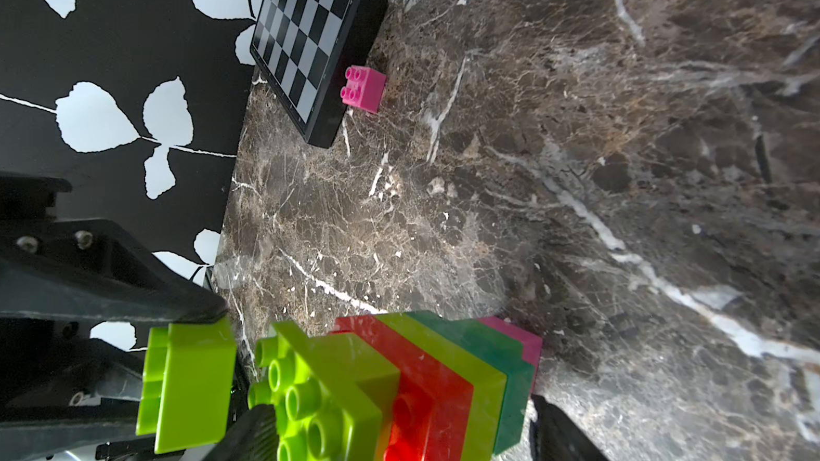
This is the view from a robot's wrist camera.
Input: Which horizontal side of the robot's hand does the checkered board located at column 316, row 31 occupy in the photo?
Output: left
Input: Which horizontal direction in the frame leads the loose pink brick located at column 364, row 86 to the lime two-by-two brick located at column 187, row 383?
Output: left
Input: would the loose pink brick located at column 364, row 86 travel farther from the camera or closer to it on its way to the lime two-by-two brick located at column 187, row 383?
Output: closer
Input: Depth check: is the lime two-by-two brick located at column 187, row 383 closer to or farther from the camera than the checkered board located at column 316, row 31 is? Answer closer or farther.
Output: closer
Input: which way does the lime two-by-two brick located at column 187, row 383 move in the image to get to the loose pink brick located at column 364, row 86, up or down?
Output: up
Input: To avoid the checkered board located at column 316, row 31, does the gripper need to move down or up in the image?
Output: down
